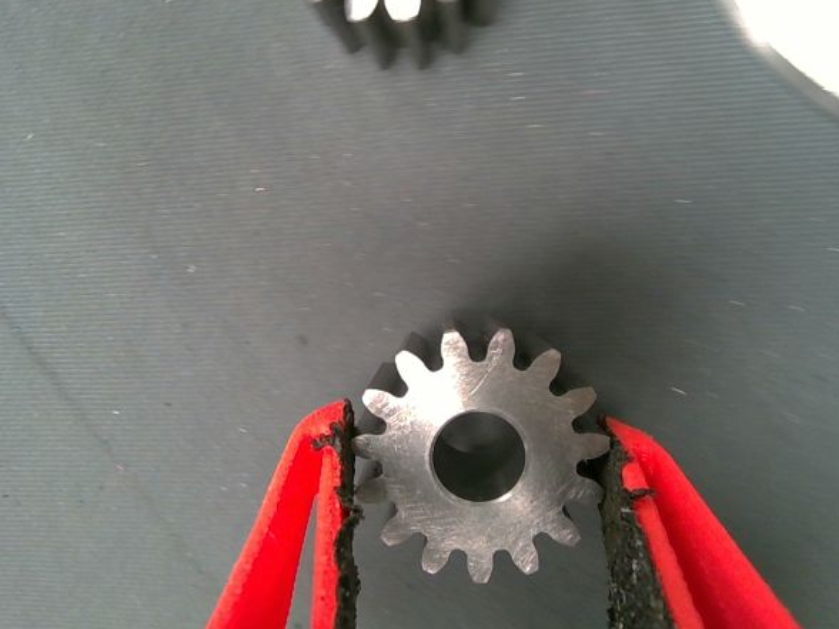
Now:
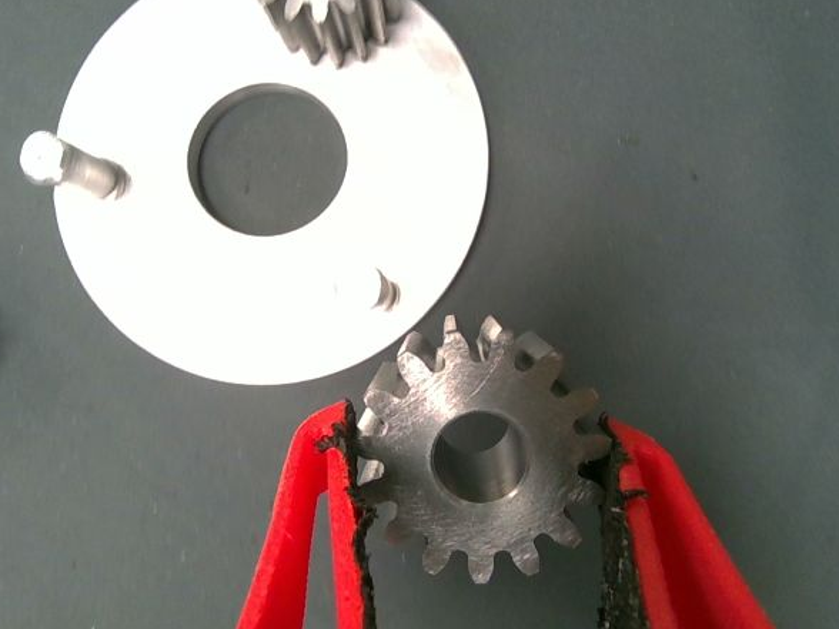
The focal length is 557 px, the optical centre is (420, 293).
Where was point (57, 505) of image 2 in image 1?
[536, 231]
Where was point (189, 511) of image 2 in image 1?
[722, 291]
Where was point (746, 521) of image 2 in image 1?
out of view
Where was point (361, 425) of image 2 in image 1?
on the gripper
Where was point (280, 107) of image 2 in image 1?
out of view
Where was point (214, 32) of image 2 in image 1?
out of view
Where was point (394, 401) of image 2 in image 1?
moved
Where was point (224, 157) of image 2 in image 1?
out of view
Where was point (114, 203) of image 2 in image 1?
out of view
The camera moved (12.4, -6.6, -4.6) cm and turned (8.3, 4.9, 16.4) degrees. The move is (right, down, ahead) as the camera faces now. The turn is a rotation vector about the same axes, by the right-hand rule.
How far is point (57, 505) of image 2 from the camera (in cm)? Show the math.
Match in image 1: (536, 231)
Lens distortion: small
Corrected for the turn = (536, 231) rotated by (-8.3, -4.9, -16.4) degrees = (476, 288)
Shift in x = 476 - 57 = 419 px
Pixels from centre = 476 - 420 = 56 px
Depth = (focal length * move right - pixels from centre * move ahead) / shift = (557 * 12.4 - 56 * (-4.6)) / 419 = (6906.8 - (-257.6)) / 419 = 7164.4 / 419 = 17.1 cm
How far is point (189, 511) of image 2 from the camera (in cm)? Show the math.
Match in image 1: (722, 291)
Lens distortion: small
Corrected for the turn = (722, 291) rotated by (-8.3, -4.9, -16.4) degrees = (662, 294)
Shift in x = 662 - 189 = 473 px
Pixels from centre = 662 - 420 = 242 px
Depth = (focal length * move right - pixels from centre * move ahead) / shift = (557 * 12.4 - 242 * (-4.6)) / 473 = (6906.8 - (-1113.2)) / 473 = 8020 / 473 = 17.0 cm
